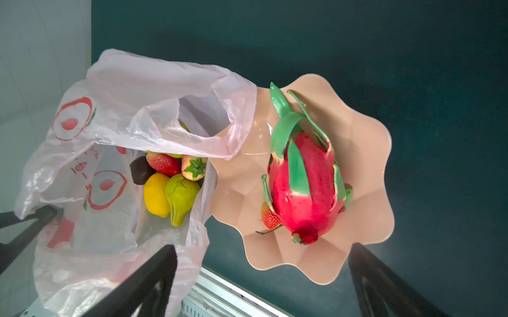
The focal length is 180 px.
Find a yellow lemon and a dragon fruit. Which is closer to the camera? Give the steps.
Yellow lemon: pixel (156, 201), depth ≈ 36.1 cm
Dragon fruit: pixel (307, 195), depth ≈ 17.3 cm
Comparison: 17.3 < 36.1
Closer to the camera: dragon fruit
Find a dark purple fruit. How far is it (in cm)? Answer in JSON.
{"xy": [141, 171], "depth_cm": 37.2}
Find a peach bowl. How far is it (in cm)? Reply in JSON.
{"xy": [360, 138], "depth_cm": 19.7}
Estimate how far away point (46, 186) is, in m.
0.211
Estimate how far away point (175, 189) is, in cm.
33.9
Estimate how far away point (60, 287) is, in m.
0.178
